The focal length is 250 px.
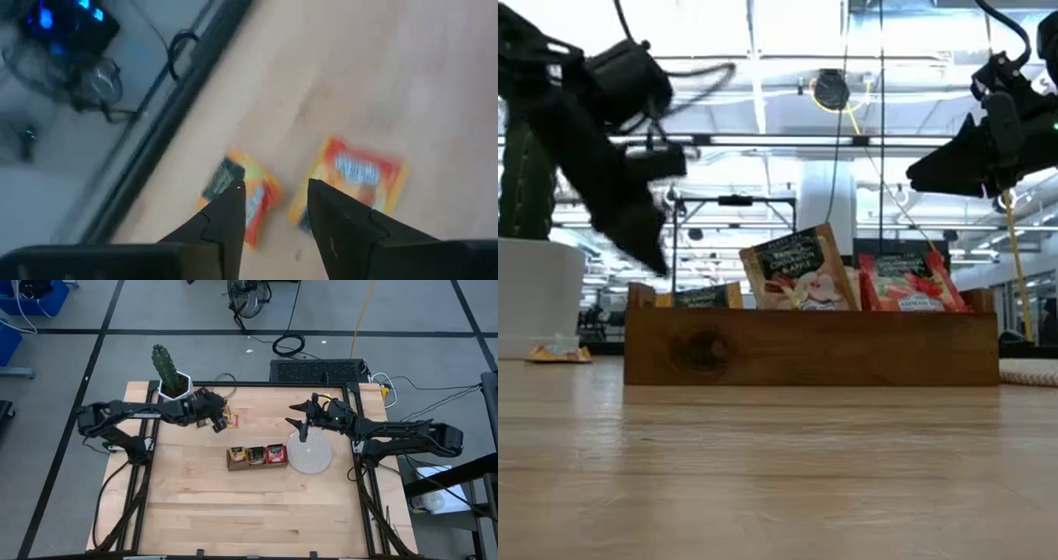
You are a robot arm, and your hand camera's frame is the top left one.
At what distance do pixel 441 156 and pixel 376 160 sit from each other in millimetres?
43

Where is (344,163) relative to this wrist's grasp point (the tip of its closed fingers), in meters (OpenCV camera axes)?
(0.059, -0.003, 0.077)

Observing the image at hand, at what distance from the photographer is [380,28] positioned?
0.220 metres

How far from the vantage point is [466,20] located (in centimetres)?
19.6

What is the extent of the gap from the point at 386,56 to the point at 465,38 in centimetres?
5.5

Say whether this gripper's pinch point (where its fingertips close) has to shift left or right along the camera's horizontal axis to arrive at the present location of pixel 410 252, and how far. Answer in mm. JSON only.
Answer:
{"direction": "right", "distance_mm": 20}

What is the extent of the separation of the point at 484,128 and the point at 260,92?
0.562 ft

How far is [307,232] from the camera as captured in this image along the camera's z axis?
18.6cm

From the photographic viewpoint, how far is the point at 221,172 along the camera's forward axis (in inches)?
8.90

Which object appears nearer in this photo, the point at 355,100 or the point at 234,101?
the point at 355,100

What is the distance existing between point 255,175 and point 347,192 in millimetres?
72

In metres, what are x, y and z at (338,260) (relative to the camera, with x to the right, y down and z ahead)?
(0.027, 0.036, 0.077)

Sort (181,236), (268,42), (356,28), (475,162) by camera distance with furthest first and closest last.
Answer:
1. (268,42)
2. (356,28)
3. (475,162)
4. (181,236)

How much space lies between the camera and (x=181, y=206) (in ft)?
0.765

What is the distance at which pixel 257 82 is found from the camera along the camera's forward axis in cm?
24.9

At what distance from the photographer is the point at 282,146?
217 mm

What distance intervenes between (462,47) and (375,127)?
0.090 meters

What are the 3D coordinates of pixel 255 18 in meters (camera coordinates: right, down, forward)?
(0.005, -0.138, 0.278)

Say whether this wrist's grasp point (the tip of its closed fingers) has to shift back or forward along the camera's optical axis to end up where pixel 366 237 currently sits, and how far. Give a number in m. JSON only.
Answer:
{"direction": "back", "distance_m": 0.049}

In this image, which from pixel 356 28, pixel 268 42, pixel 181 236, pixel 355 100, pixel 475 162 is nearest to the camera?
pixel 181 236

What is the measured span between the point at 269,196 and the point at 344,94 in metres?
0.106

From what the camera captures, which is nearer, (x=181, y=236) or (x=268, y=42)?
(x=181, y=236)

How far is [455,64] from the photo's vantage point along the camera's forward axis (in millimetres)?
189

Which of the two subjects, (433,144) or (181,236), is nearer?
(181,236)

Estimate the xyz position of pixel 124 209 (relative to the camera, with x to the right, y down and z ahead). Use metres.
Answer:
(-0.128, 0.068, 0.253)

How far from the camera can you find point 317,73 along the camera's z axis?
228 millimetres

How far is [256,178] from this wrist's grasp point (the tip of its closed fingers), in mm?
98
